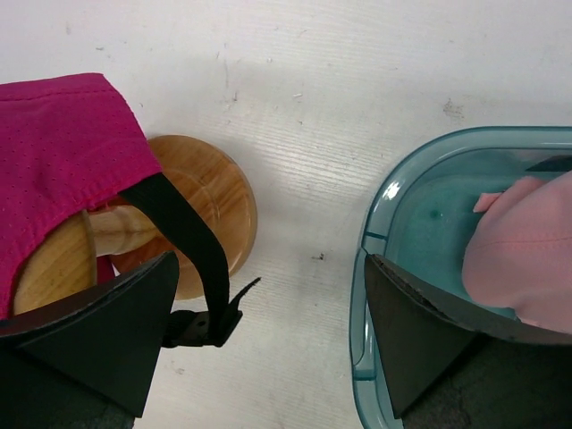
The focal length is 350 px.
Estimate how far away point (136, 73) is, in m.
0.34
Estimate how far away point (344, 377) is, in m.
0.33
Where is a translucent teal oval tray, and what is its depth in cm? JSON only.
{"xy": [420, 223], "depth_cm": 30.8}
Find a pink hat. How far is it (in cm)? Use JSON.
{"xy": [517, 265], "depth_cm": 21.8}
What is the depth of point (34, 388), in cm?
6.4
